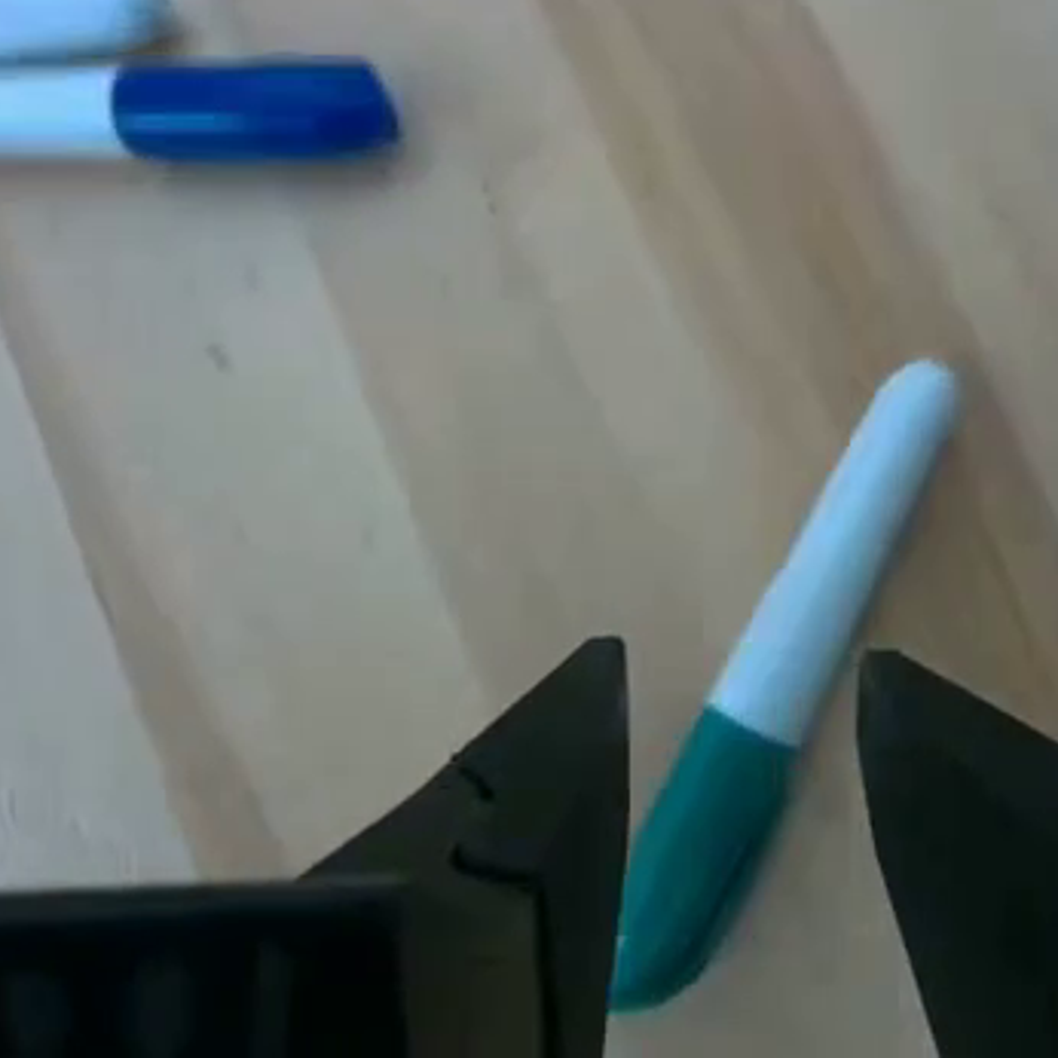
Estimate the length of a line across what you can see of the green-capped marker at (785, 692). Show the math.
Physical size: about 1.3 cm
Edge pixels: (728, 664), (821, 711)
Apparent size = sqrt((821 - 728)^2 + (711 - 664)^2) = 104 px
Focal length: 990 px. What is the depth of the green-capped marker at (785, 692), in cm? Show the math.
Distance from the camera = focal length * physical size / apparent size = 990 * 1.3 / 104 = 12.4 cm
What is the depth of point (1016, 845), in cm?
7.0
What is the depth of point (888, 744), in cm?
9.4
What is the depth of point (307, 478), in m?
0.136
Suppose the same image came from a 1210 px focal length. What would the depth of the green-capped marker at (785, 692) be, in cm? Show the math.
Distance from the camera = focal length * physical size / apparent size = 1210 * 1.3 / 104 = 15.1 cm
